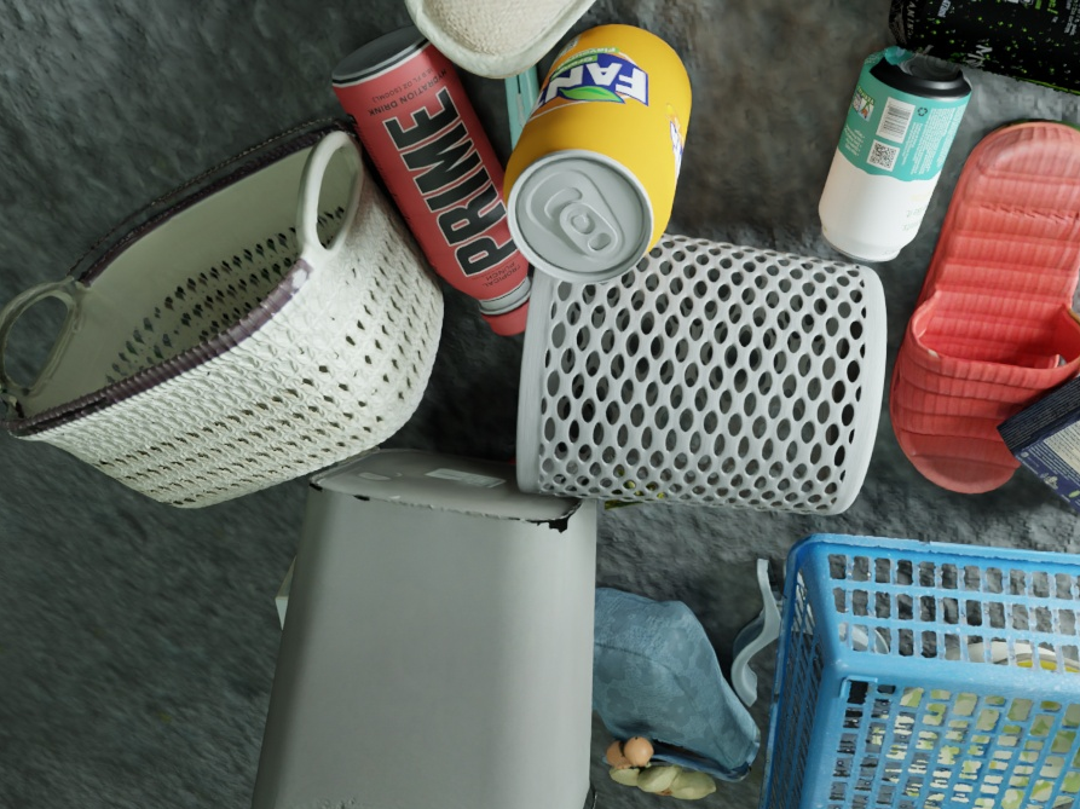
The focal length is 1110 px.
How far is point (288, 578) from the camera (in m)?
0.761
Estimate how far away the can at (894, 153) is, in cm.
57.8
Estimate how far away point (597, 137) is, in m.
0.511
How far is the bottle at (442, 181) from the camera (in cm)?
62.5
